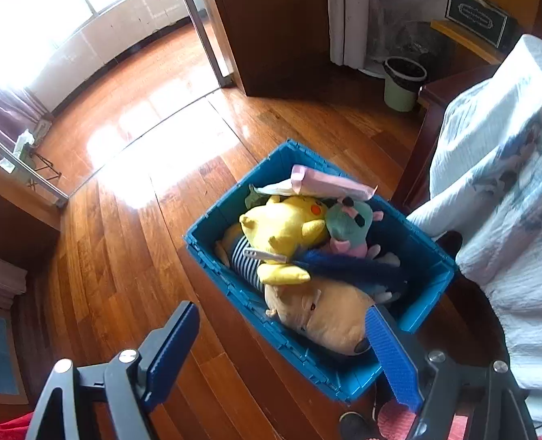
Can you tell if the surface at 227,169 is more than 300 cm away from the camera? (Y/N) N
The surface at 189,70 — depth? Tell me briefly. 160.1 cm or so.
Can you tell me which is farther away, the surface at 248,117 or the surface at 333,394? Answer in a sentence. The surface at 248,117 sits farther back.
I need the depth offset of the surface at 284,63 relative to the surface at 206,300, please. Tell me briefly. 36.4 cm behind.
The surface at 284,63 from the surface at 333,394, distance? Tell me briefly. Roughly 147.7 cm in a straight line.
